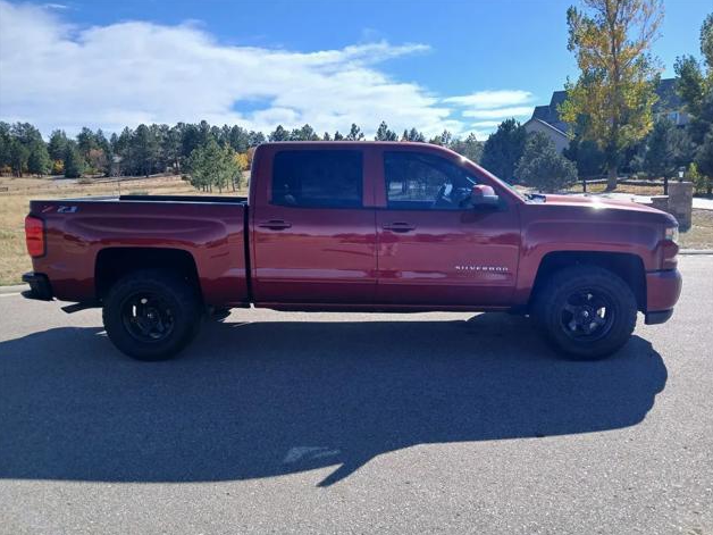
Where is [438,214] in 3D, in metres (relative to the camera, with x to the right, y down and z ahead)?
(0.73, -0.48, 4.77)

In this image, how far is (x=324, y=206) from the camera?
482 centimetres

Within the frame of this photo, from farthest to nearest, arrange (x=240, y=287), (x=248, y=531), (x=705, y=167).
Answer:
(x=705, y=167)
(x=240, y=287)
(x=248, y=531)

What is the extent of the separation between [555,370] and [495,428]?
1.32 m

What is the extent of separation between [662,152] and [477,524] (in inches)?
1501

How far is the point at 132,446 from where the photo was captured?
3.48 meters

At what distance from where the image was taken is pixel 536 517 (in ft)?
8.98

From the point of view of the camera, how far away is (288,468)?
3.20 meters

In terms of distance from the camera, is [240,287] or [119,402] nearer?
[119,402]

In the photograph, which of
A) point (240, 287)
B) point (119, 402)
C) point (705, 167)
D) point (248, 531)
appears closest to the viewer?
point (248, 531)

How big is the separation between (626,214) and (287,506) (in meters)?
3.79

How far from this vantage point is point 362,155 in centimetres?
491

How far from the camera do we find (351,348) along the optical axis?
5.32m

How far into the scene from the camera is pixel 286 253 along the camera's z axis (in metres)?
4.82

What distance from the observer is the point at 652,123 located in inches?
1202

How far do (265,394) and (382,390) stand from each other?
93cm

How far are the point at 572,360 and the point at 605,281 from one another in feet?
2.58

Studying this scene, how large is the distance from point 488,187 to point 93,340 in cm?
435

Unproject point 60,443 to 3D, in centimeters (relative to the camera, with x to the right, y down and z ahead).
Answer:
(-196, 117, 354)

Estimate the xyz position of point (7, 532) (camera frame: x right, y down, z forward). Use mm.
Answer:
(-1757, 1331, 2689)

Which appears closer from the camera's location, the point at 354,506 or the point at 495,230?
the point at 354,506

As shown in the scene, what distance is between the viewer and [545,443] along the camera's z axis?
346 centimetres

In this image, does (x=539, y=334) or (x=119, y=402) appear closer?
(x=119, y=402)
